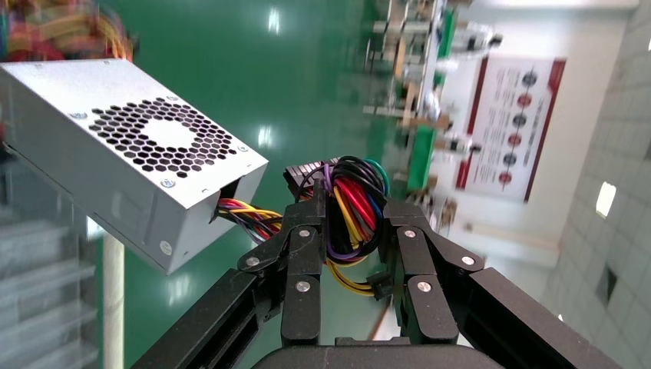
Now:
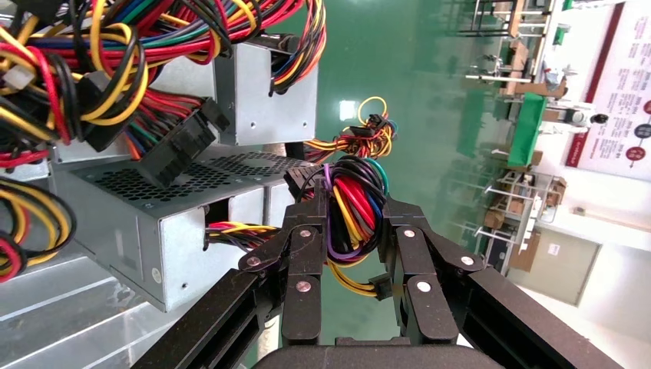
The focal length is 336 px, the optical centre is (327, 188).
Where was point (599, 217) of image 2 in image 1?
[483, 233]
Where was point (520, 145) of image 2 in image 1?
[417, 171]
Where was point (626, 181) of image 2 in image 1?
[500, 201]
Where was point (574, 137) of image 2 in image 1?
[460, 164]
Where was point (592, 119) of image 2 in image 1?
[471, 149]
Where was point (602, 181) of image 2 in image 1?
[483, 202]
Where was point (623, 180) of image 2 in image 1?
[498, 200]
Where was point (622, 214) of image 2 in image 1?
[499, 229]
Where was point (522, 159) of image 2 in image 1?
[418, 183]
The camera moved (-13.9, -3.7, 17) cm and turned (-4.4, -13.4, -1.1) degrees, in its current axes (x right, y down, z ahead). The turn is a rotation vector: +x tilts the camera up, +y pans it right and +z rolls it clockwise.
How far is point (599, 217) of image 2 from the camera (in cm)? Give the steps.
In image 1: (483, 233)
Lens distortion: small
Corrected for the turn = (483, 233) rotated by (4.4, 13.4, 1.1) degrees = (590, 216)
Shift in x = 590 − 599 = -9 px, too small to triangulate
Depth by eye ≈ 776.1 cm
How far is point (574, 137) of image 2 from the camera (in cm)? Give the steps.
In image 1: (460, 164)
Lens distortion: small
Corrected for the turn = (460, 164) rotated by (4.4, 13.4, 1.1) degrees = (565, 136)
Shift in x = 565 − 574 = -9 px, too small to triangulate
Depth by eye ≈ 791.4 cm
